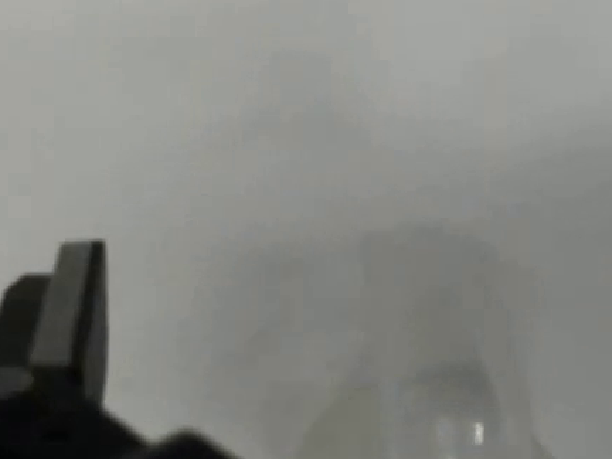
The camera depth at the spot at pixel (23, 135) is 26 centimeters.
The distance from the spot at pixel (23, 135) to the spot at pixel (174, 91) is 4 centimeters.
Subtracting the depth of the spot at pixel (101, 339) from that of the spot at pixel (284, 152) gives 13 centimeters.
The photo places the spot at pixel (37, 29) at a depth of 25 centimeters.
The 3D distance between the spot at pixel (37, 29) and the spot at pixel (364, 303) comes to 11 centimeters.
